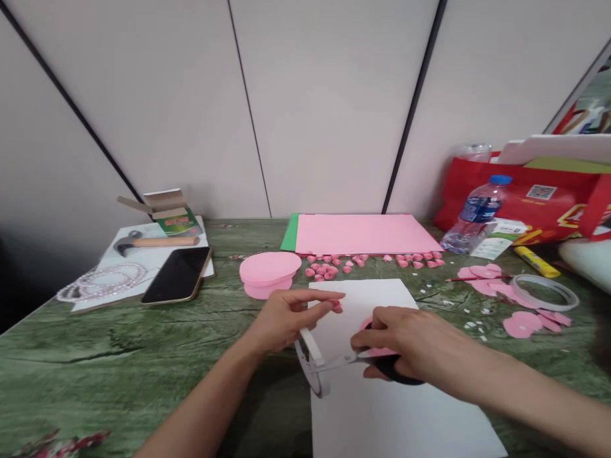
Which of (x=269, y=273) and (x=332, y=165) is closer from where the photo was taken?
(x=269, y=273)

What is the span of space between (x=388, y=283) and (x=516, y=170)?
39.0cm

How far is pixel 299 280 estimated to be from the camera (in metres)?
0.42

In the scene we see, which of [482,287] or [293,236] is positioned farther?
[293,236]

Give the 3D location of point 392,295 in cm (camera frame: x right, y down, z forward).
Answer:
(15.6, 15.7, 36.4)

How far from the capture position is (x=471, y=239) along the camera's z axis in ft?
1.50

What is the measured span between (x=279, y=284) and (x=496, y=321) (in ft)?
1.19

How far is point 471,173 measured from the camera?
17.85 inches

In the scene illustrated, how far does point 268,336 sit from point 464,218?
0.44m

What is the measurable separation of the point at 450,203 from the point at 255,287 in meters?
0.55

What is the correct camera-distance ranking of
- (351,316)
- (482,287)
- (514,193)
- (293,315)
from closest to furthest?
(293,315)
(351,316)
(482,287)
(514,193)

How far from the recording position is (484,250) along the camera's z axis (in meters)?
0.43

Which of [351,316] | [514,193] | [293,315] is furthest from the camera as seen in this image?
[514,193]

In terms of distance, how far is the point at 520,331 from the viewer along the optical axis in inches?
11.55

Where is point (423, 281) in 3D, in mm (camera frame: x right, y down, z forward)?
(229, 136, 393)

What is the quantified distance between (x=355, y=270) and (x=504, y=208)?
0.37 metres

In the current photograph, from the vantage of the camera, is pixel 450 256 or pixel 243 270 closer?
pixel 243 270

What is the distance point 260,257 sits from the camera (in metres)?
0.44

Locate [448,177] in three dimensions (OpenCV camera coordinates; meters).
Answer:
(0.368, -0.178, 0.518)

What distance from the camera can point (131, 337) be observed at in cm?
32.4

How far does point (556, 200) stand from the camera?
372 mm

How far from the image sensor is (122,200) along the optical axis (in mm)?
453

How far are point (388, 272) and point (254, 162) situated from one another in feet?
1.51
